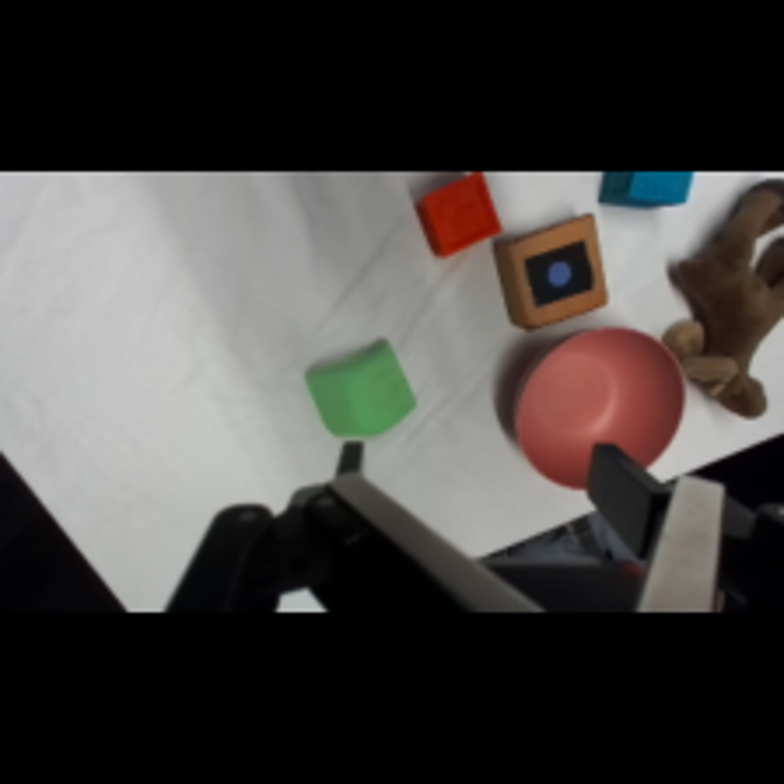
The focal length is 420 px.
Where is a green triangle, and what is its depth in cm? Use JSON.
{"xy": [362, 390], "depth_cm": 42.2}
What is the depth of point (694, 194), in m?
0.435
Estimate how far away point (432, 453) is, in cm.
49.6
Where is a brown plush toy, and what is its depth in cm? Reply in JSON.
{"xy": [733, 299], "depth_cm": 42.1}
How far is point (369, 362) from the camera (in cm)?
42.8
